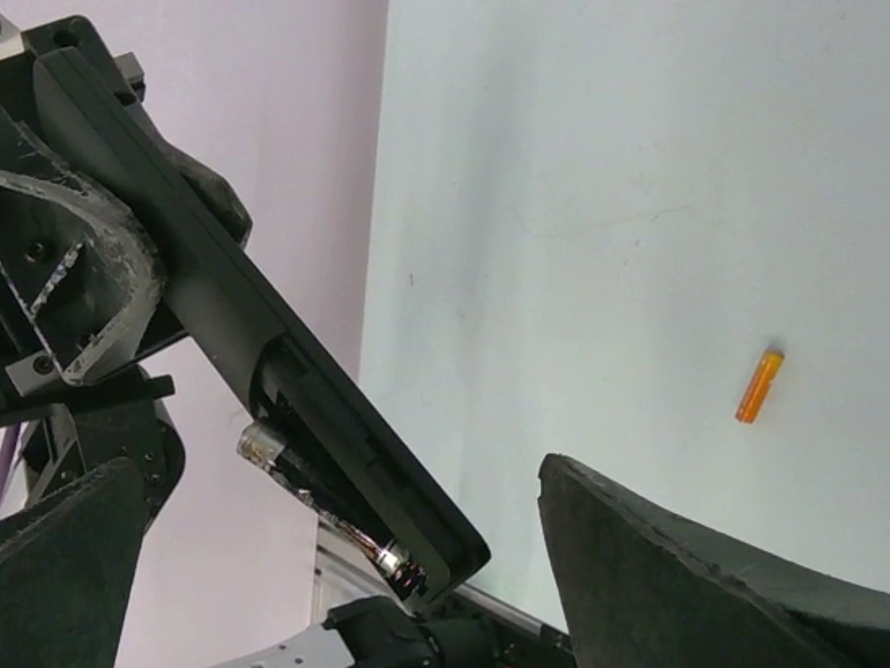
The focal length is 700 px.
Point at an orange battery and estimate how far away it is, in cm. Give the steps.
Location: (772, 358)
Edge pixels: (742, 422), (776, 350)
Apparent span = √((776 - 742)² + (422 - 350)²) = 80 px
Real span ≈ 4.5 cm
Depth = focal length · real span / apparent span = 700 · 4.5 / 80 = 39.4 cm
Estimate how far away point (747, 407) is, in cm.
40.8
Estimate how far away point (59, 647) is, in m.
0.10
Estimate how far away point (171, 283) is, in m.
0.16
